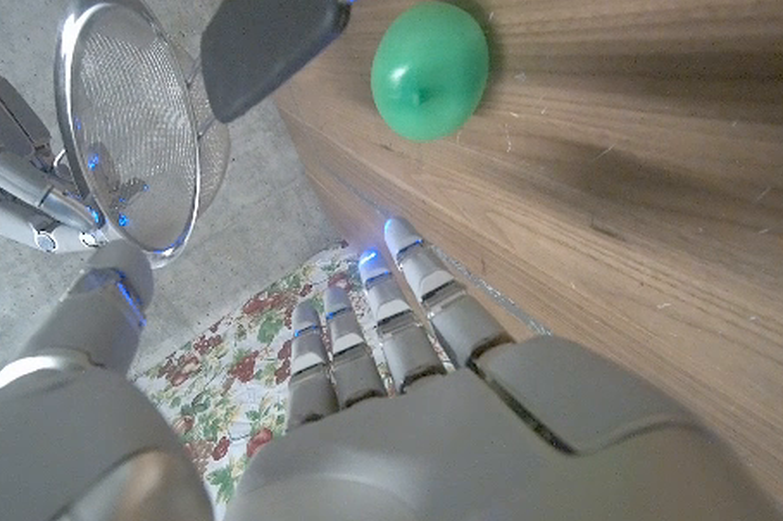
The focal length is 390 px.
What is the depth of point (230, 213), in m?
1.012
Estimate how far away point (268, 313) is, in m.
1.023
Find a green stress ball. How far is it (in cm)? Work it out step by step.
Location: (432, 54)
Edges: (377, 54), (482, 89)
Span in pixels = sqrt((482 - 377)^2 + (89 - 54)^2) = 111 px
Physical span ≈ 6.3 cm
Distance from the camera = focal length * physical span / span in pixels = 390 * 6.3 / 111 = 22.1 cm
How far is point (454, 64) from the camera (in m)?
0.212
